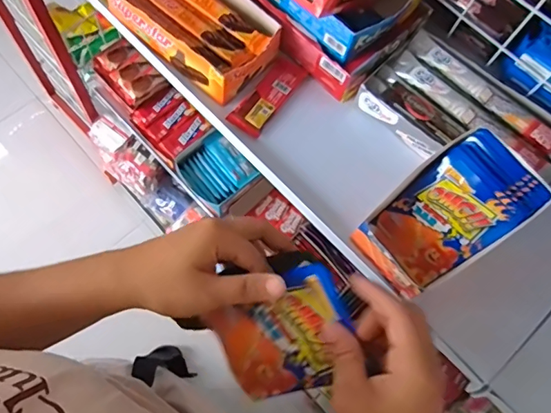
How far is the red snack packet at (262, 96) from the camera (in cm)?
59.6
